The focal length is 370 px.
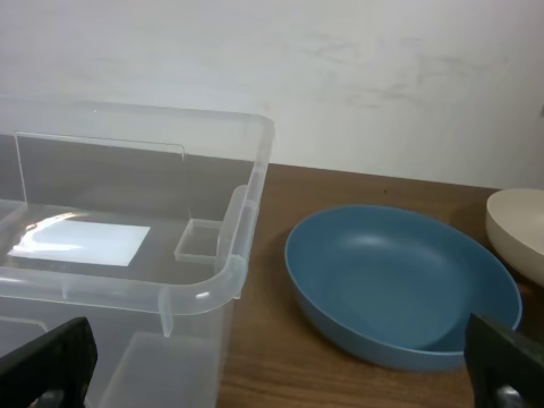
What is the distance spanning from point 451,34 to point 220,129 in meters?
0.366

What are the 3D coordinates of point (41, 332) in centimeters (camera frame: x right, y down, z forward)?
(-11.8, 6.6, 18.7)

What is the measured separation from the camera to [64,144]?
1.342 feet

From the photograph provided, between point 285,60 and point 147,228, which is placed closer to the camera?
point 147,228

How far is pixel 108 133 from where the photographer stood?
15.66 inches

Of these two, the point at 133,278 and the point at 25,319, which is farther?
the point at 133,278

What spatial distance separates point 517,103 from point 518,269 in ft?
0.943

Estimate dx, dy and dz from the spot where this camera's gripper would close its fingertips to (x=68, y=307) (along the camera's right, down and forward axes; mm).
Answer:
(-96, 15, 77)

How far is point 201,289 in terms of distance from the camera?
0.500 ft

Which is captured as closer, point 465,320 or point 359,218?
point 465,320

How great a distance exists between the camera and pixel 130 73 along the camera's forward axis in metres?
0.587

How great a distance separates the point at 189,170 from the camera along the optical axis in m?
0.410

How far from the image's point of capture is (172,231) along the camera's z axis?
0.422m

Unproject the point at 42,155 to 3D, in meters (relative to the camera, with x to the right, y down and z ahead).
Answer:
(-0.264, -0.055, 0.419)

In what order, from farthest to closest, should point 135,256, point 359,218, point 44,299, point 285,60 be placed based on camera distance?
1. point 285,60
2. point 359,218
3. point 135,256
4. point 44,299

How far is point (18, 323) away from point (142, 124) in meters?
0.251

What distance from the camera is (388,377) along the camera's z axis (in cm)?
27.8

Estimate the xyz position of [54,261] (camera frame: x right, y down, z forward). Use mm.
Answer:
(-216, 57, 363)

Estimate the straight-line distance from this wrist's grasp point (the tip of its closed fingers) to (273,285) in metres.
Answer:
0.269

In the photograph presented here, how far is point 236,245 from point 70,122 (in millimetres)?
313

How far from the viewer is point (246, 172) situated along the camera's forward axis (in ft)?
1.326

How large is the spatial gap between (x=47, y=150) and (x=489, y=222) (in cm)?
50.6

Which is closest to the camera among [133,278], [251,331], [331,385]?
[331,385]

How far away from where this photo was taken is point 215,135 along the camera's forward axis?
0.388 metres

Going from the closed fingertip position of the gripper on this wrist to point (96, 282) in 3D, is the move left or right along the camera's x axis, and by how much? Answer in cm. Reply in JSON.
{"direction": "left", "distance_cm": 7.5}

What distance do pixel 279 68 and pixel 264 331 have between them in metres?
0.401

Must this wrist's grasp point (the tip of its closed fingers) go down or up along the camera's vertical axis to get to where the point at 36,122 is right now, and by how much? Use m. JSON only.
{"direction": "up", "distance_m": 0.123}
